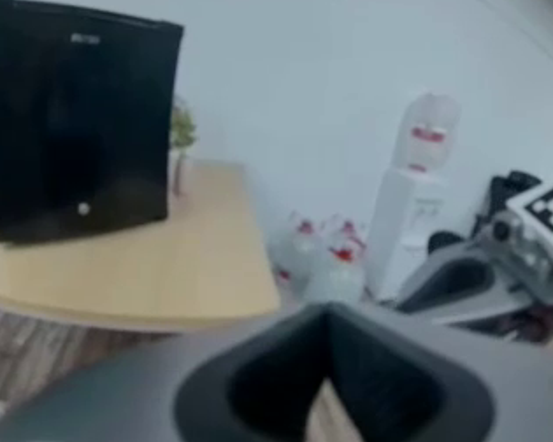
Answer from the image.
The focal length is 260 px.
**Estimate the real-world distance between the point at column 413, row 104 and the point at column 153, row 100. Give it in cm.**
136.6 cm

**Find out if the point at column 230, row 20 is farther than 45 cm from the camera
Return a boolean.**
true

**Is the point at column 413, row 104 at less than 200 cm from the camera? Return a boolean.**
true

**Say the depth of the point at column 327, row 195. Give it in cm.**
151.4 cm

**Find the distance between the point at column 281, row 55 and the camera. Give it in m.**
1.132 m

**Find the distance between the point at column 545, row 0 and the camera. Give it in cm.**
101.2 cm

